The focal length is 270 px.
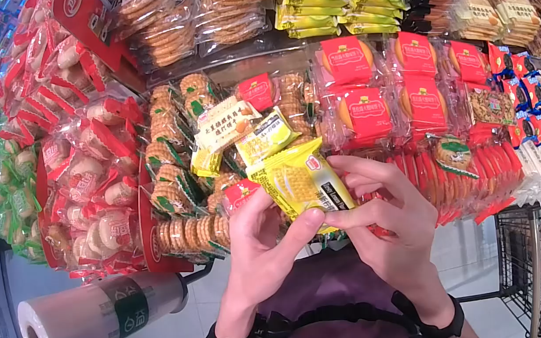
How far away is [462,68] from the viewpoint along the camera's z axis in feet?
0.98

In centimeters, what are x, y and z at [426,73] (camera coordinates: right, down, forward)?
(20.7, -13.9, 31.4)

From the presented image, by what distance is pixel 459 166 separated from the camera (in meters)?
0.28

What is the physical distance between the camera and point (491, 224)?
41.65 inches

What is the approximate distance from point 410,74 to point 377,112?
3.16 inches

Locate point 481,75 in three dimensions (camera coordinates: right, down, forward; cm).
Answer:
(29.7, -15.2, 29.3)

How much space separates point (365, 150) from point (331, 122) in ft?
0.19

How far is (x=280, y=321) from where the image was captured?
0.29 metres

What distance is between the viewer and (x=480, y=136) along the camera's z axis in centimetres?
31.8

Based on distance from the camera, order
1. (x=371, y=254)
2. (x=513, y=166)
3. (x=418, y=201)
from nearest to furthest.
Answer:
(x=418, y=201) < (x=371, y=254) < (x=513, y=166)

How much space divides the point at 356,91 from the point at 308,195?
20.0 centimetres

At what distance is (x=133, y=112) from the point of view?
14.39 inches

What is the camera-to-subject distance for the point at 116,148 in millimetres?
337

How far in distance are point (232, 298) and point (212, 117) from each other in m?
0.24

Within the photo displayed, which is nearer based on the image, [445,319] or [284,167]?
[284,167]

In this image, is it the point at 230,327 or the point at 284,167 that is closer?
the point at 284,167

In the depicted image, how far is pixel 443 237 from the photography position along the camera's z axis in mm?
1135

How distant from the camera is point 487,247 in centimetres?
105.4

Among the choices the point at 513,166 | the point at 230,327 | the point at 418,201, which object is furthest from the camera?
the point at 513,166

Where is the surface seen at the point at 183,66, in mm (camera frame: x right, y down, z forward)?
(-140, -164, 396)

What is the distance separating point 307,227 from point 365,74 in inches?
8.99

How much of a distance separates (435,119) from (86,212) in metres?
0.50

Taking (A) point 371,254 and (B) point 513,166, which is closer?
(A) point 371,254
